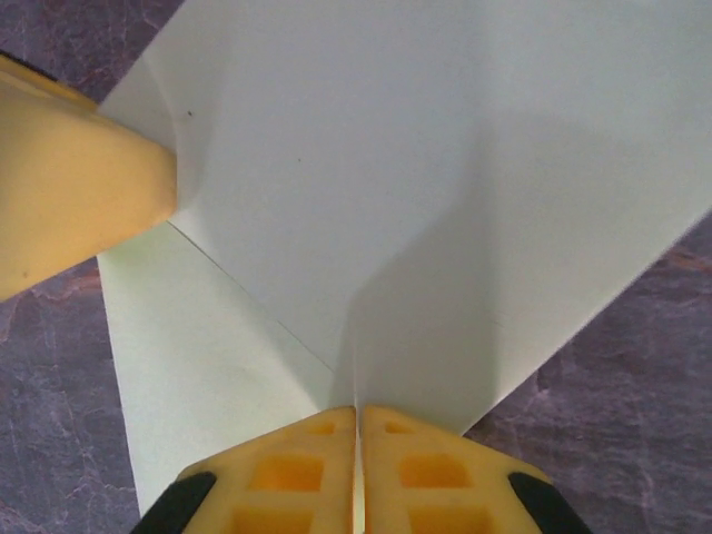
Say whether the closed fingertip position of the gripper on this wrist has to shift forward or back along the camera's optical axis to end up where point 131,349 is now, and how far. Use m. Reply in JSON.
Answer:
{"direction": "forward", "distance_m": 0.025}

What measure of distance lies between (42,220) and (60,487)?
11.3 cm

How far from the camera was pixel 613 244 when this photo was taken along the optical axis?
74 millimetres

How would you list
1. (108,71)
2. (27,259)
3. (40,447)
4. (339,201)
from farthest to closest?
(40,447), (108,71), (339,201), (27,259)

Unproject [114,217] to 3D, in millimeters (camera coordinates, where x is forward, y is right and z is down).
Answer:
(80, -46, -9)

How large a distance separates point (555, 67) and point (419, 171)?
1.15 inches

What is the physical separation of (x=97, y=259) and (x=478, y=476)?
0.115 m

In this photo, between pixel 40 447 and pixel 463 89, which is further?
pixel 40 447

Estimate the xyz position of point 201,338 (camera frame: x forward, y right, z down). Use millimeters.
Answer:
(108, -40, 19)

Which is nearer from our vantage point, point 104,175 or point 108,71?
point 104,175

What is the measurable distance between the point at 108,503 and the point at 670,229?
0.160 m

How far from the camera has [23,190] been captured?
0.065 meters

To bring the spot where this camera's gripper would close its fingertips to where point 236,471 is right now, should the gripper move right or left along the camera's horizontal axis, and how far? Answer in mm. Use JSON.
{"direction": "left", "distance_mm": 19}

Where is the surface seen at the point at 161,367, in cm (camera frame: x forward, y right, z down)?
(11.4, -5.3, 2.8)

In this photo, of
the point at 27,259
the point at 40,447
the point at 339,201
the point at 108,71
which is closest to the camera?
the point at 27,259

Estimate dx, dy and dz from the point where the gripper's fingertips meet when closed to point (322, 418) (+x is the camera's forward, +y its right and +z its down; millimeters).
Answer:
(-10, -8, -5)

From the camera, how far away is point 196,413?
4.38 inches

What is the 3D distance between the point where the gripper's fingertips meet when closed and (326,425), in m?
0.015

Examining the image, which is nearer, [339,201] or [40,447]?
[339,201]

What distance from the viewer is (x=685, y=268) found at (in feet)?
0.232

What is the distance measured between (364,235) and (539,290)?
0.035 meters

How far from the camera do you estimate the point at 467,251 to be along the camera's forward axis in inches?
3.25

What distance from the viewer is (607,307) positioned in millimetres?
75

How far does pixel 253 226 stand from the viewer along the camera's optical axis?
0.327ft

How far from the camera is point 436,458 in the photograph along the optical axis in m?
0.071

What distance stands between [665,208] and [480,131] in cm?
3.3

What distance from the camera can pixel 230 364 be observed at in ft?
0.346
